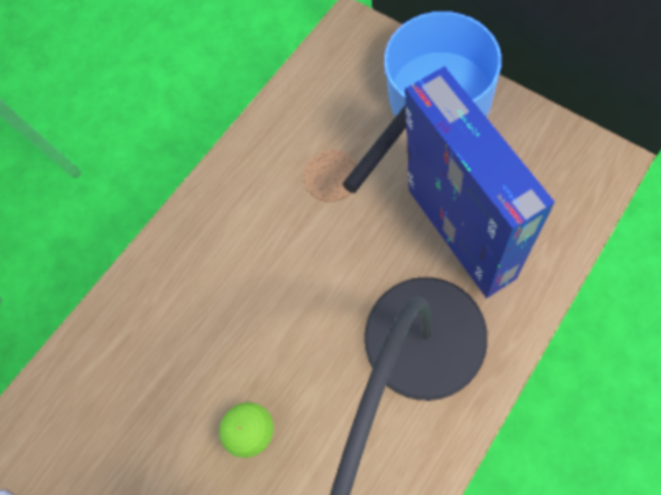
Tell me the distance from the viewpoint to the box near 471,183. A rough figure will do.

65 centimetres

how far is it the spot at 462,209 to the coaster near 328,175
A rough figure will do.

29 centimetres

What's farther from the viewpoint: the spot at 531,402 or the coaster near 328,175?

the spot at 531,402

Could you estimate how far the pot near 423,56 is from the camera? A rough figure will do.

101 centimetres

dist the pot near 423,56 to the box near 471,183? A rough figure will do.

43 centimetres

